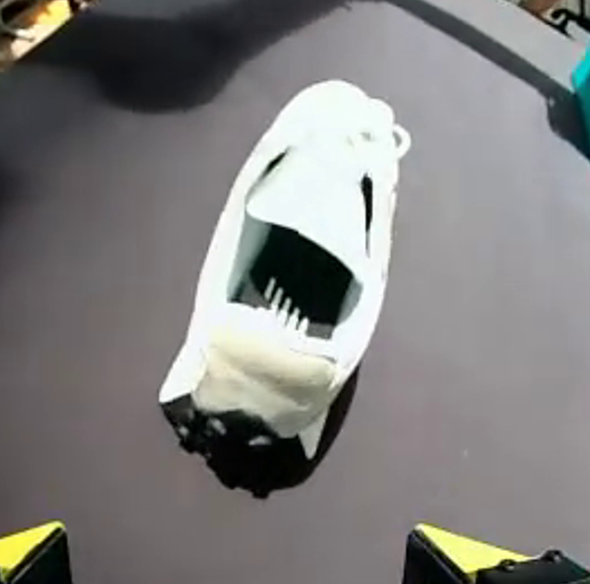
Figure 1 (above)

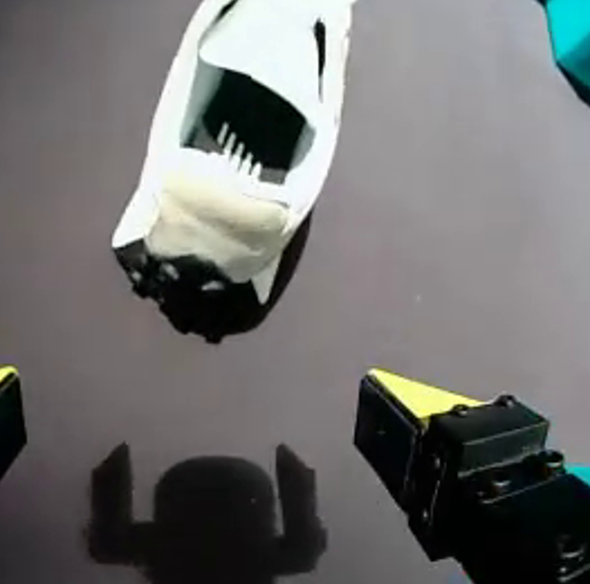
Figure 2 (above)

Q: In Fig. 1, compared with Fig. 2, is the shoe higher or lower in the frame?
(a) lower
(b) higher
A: a
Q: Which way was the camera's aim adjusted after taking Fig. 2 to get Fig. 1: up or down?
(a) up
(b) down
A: a
